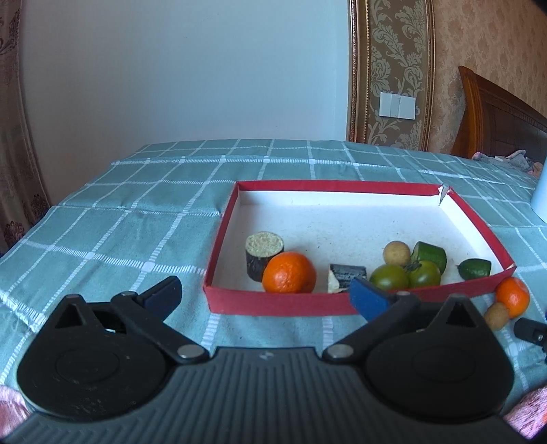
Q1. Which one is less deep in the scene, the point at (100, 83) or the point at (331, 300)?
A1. The closer one is the point at (331, 300).

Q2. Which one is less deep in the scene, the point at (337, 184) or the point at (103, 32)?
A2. The closer one is the point at (337, 184).

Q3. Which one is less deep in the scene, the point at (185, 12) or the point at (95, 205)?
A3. The closer one is the point at (95, 205).

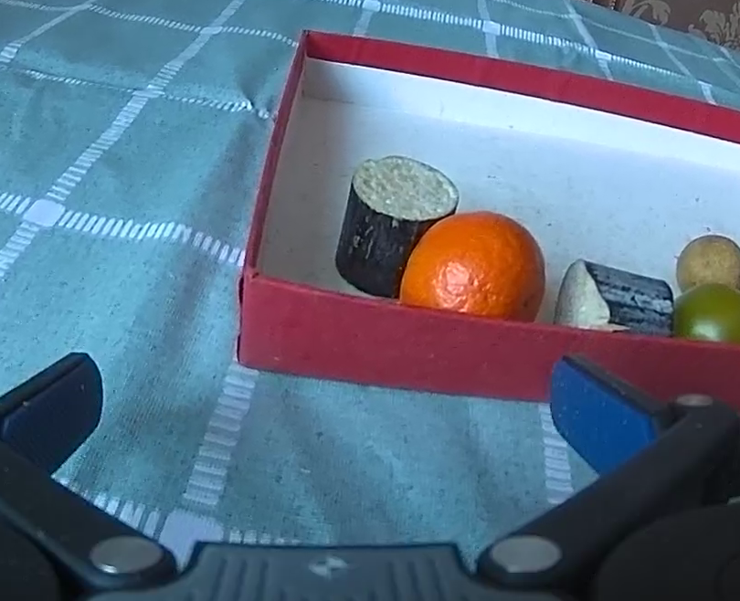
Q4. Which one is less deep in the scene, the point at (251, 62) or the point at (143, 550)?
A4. The closer one is the point at (143, 550).

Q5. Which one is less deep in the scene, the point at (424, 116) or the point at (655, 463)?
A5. The closer one is the point at (655, 463).

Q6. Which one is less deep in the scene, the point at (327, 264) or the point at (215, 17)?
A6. The closer one is the point at (327, 264).

